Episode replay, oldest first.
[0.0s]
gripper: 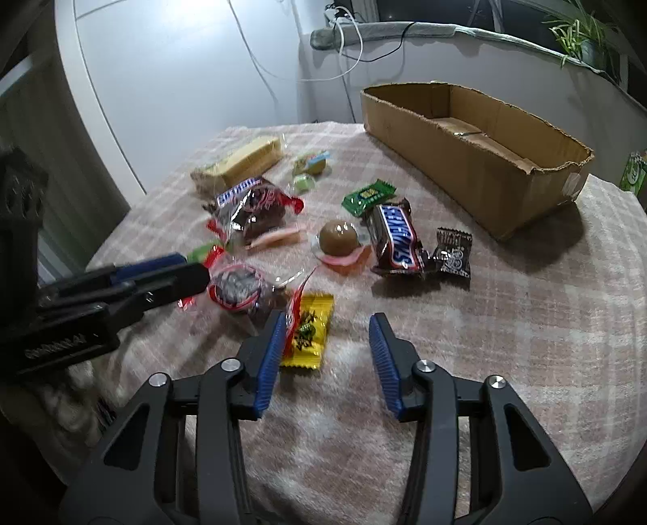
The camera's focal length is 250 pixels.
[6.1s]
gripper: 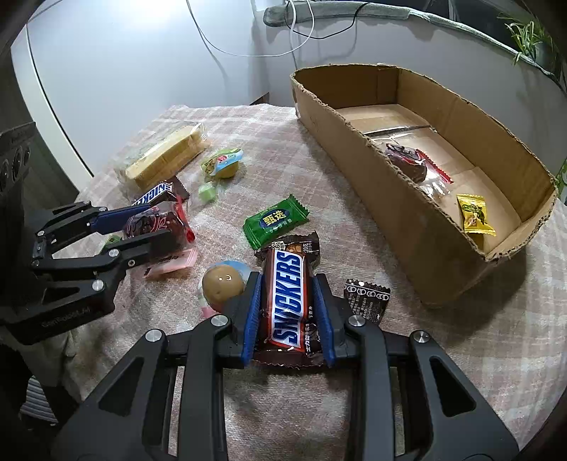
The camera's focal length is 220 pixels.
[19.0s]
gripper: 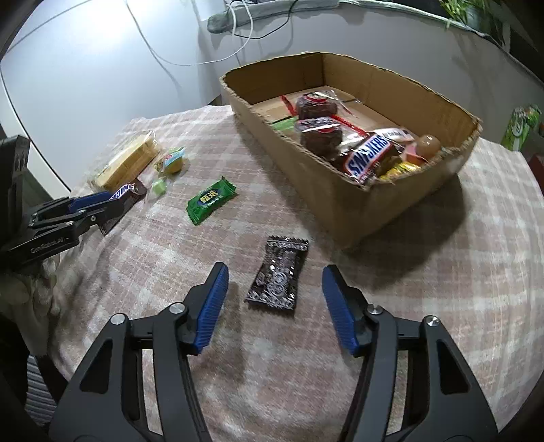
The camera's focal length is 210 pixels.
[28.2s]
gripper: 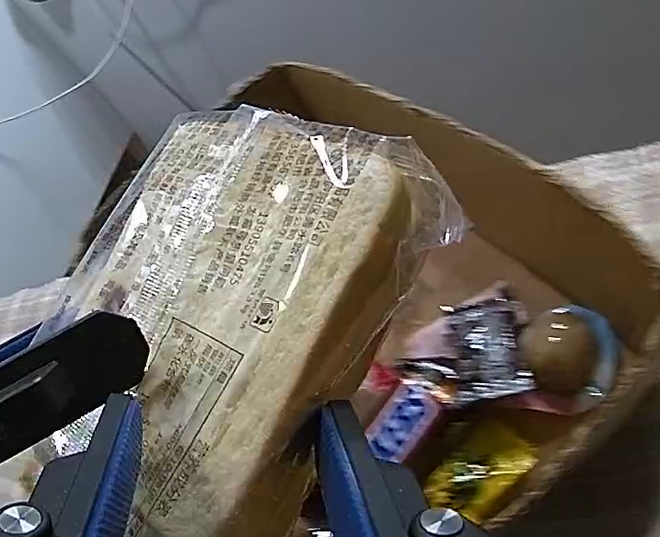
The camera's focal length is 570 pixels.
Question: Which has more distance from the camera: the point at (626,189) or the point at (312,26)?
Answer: The point at (312,26).

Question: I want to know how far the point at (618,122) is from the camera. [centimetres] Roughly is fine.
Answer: 65 cm.

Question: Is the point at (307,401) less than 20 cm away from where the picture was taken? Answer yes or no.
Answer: Yes.

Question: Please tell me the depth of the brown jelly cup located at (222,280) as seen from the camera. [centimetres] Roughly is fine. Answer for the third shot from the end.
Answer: 12 cm.

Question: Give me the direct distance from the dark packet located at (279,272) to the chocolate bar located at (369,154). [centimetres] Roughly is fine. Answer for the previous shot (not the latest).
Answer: 11 cm.

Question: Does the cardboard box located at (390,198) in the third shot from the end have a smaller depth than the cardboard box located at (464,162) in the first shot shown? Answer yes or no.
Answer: Yes.

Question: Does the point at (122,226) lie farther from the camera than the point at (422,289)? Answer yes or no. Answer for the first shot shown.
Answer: Yes.

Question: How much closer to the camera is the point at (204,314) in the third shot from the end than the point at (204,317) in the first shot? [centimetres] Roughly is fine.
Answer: 3 cm.

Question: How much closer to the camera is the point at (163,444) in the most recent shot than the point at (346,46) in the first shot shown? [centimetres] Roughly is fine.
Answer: 41 cm.

